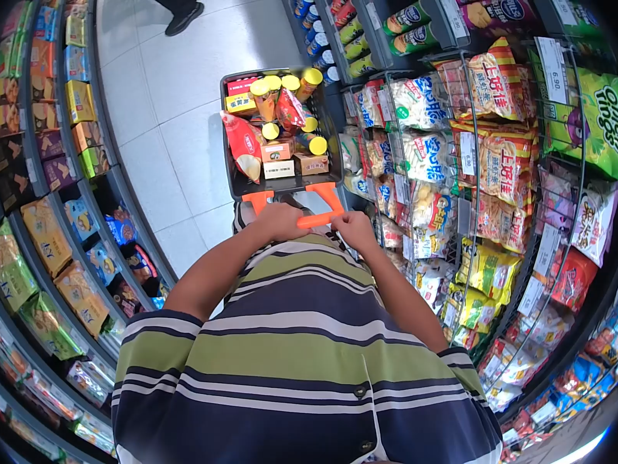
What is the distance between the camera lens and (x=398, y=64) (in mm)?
562

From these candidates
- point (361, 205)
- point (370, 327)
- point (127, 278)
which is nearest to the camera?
point (370, 327)

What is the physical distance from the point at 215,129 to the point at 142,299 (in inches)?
40.73

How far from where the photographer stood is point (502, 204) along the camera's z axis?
1.514ft

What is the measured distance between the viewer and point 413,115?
1.994 feet

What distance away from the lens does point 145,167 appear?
44.98 inches

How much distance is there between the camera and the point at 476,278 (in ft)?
1.942

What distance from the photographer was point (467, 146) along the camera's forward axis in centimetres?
42.0

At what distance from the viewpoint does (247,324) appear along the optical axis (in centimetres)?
26.3

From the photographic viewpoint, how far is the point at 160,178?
119.5 cm

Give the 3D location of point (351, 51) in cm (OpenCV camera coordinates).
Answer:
(17.8, -72.0, 73.8)

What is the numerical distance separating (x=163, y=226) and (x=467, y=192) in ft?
5.115

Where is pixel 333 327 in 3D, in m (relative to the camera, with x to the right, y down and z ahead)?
(0.030, 0.113, 0.264)

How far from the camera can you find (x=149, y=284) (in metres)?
1.252

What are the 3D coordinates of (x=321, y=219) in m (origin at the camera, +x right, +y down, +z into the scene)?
(0.031, -0.030, 0.589)

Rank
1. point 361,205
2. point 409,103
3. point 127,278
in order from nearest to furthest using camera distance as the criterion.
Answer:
point 409,103 < point 127,278 < point 361,205

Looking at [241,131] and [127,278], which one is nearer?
[241,131]

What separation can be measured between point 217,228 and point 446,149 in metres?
1.325

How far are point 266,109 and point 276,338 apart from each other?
0.825 meters

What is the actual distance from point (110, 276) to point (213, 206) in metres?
0.764

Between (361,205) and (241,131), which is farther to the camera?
(361,205)

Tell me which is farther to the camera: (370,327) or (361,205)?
(361,205)

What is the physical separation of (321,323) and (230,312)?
0.120m
